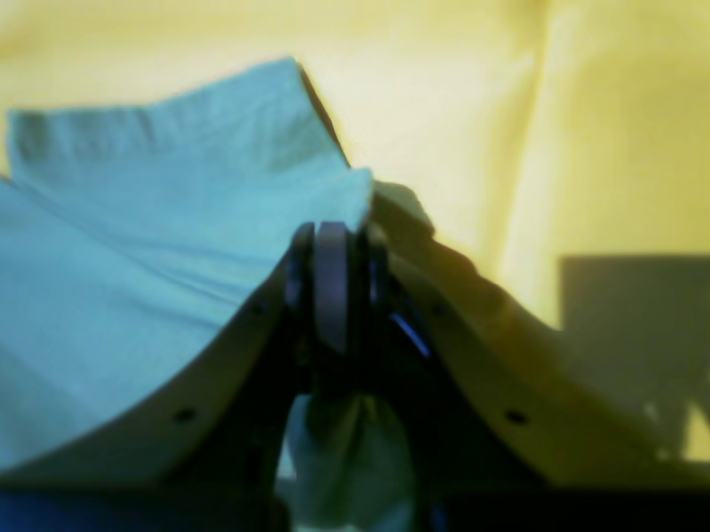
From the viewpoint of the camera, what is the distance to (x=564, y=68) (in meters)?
0.144

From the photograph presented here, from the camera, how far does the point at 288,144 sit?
0.489 feet

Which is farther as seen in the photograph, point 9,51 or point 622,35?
point 9,51

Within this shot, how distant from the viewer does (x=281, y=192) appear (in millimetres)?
149

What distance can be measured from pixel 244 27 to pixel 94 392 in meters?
0.167

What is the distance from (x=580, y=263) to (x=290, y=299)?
0.343 ft

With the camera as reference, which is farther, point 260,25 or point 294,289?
point 260,25

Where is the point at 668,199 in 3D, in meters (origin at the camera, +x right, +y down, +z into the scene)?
(0.103, -0.022, 0.135)

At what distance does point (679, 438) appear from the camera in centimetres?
13.0

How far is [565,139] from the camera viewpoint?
14.3cm

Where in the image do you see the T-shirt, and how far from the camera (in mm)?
[93,259], 165 mm

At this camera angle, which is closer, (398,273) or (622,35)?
(398,273)

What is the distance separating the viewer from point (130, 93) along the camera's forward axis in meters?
0.186

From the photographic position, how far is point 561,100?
14.3cm

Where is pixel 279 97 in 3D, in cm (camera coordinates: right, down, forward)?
(-2.9, -6.4, 15.2)

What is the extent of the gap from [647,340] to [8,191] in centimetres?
26.2

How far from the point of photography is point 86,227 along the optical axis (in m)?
0.166

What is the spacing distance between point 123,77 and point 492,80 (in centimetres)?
16.5
